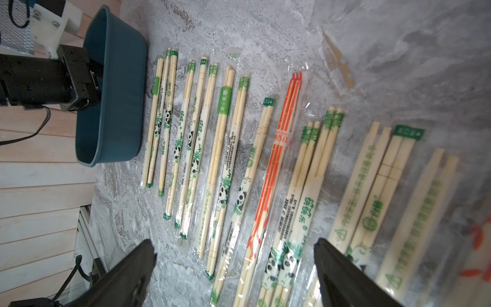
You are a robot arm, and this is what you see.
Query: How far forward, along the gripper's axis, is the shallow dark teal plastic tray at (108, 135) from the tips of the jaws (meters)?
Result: ~0.18 meters.
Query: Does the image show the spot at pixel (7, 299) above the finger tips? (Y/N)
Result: N.
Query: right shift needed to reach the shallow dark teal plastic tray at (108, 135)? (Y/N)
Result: N.
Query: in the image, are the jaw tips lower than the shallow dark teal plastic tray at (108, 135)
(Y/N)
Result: Y.
